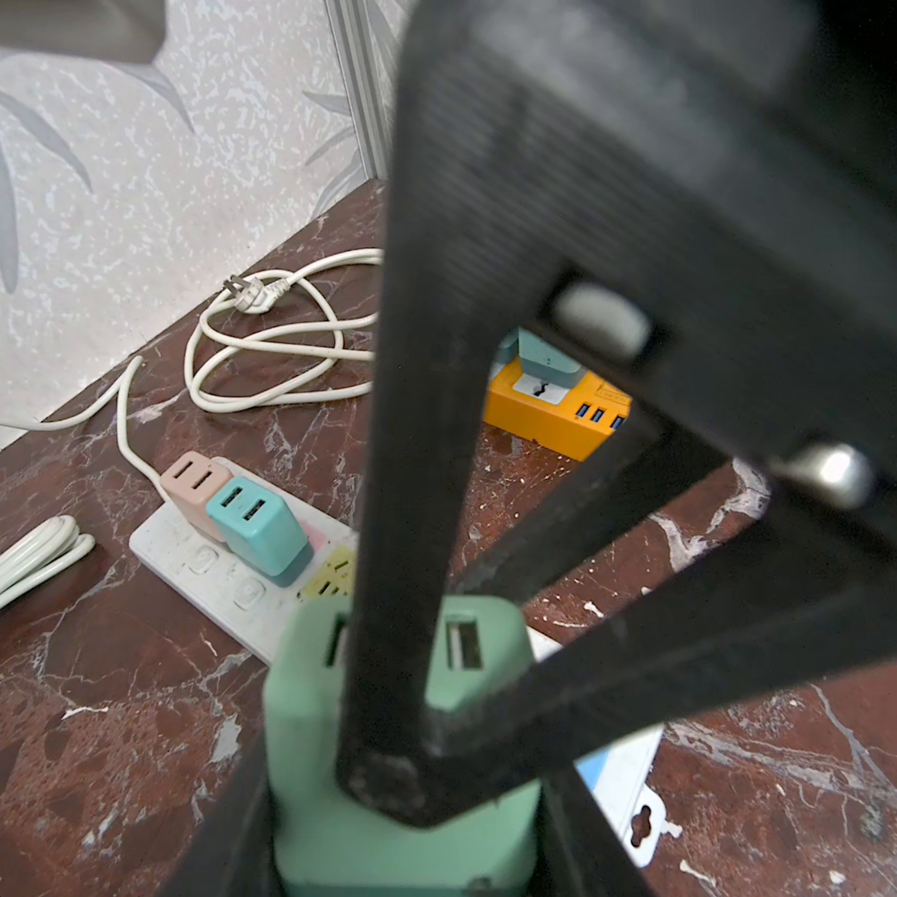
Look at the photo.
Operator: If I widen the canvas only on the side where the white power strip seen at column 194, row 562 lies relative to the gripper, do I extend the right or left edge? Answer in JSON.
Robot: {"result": "left"}
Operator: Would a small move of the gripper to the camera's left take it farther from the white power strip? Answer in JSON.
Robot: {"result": "no"}
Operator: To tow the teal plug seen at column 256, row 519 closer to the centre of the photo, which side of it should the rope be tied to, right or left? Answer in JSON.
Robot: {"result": "right"}
